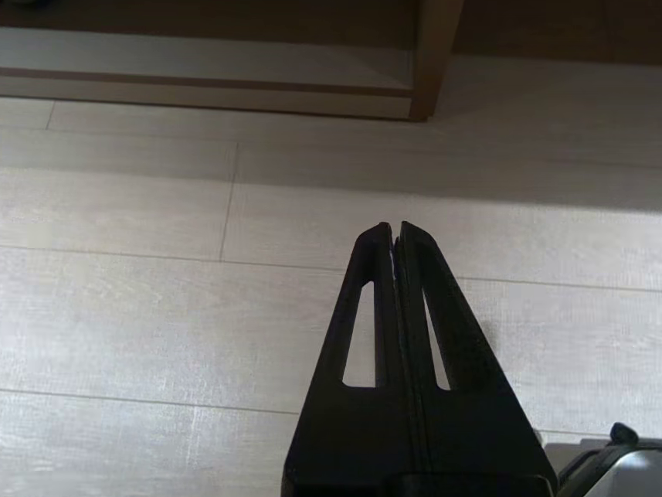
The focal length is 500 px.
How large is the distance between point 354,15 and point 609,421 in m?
0.674

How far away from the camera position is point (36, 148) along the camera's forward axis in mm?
803

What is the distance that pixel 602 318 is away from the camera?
2.206ft

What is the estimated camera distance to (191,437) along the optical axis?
645 millimetres

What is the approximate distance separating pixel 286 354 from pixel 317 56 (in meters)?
0.430

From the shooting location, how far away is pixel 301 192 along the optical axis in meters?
0.758

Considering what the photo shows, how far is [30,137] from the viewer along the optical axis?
80.9cm

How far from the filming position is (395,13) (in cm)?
76.4

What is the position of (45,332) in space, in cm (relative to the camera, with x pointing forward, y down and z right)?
(70.4, 11.6, -39.1)

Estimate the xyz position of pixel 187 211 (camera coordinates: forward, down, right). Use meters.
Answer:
(0.757, -0.055, -0.210)

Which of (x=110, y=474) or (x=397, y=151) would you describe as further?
(x=397, y=151)

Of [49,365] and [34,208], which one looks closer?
[49,365]

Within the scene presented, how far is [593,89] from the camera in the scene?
2.611 feet

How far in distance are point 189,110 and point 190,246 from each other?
9.07 inches

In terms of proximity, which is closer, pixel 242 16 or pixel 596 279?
pixel 596 279

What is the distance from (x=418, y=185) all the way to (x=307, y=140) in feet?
0.609

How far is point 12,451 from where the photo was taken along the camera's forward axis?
2.140ft
